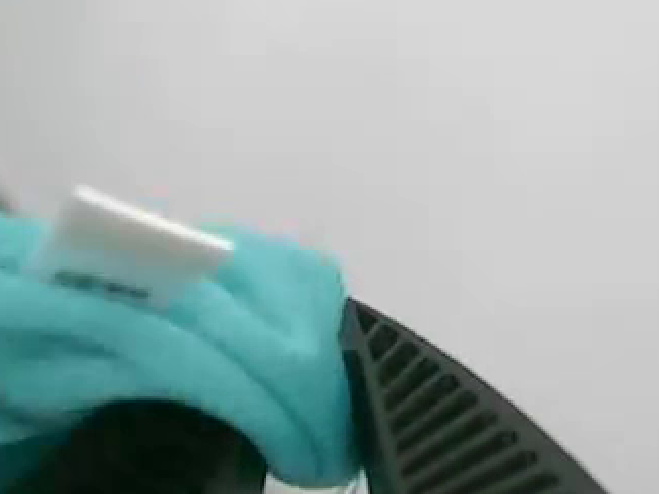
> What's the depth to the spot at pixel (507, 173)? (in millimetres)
482 millimetres
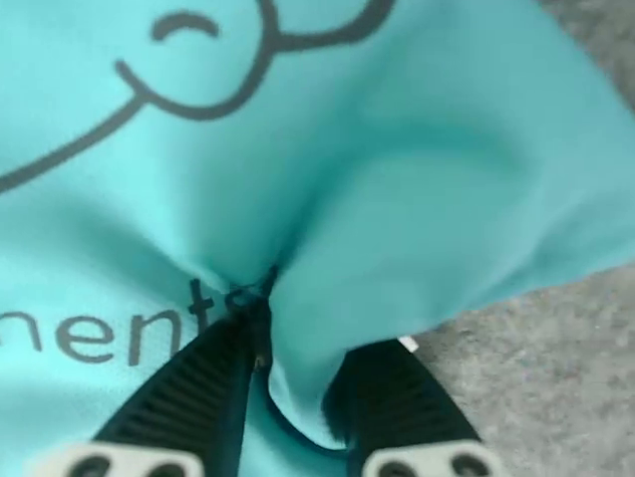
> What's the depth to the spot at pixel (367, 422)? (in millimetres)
86 millimetres
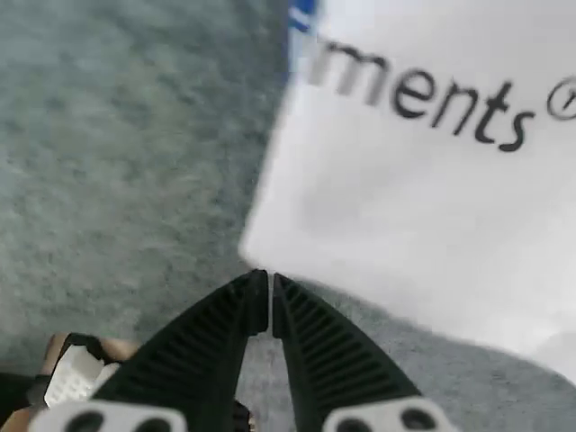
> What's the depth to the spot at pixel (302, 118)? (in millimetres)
123 millimetres
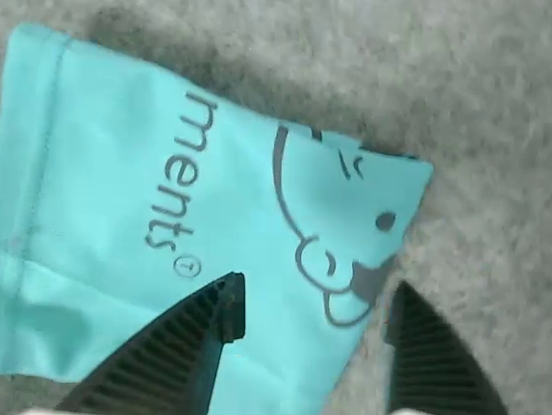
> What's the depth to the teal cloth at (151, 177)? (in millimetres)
187 millimetres
